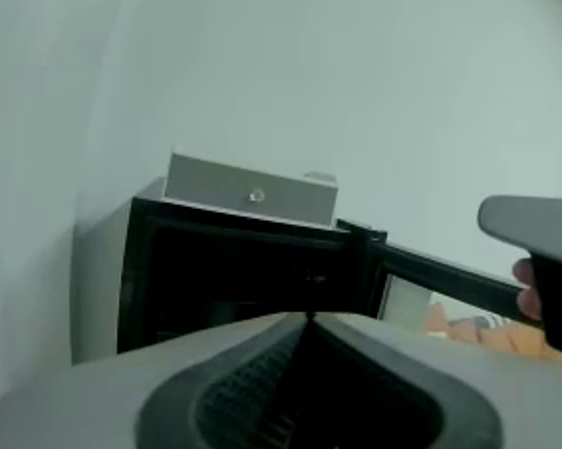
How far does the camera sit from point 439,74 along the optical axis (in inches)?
34.14

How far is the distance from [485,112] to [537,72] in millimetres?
485

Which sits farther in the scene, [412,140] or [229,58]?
[412,140]

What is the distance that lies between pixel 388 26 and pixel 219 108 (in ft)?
1.97

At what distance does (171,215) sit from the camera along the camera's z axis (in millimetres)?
394

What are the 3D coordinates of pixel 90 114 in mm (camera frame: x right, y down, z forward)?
(-429, -227, 580)

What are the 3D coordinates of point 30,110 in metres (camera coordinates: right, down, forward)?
(-0.553, -0.220, 0.522)

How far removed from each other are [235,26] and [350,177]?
53.7cm

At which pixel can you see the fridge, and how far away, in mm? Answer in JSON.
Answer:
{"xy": [219, 271], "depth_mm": 457}

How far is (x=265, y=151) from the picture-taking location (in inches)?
30.51

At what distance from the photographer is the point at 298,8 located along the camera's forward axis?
692 millimetres

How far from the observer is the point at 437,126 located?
0.91m

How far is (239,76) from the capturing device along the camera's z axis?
0.70m

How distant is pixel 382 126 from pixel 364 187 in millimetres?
202

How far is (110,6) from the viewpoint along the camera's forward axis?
0.52 meters

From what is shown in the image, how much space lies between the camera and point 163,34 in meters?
0.61

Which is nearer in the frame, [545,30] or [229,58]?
[229,58]
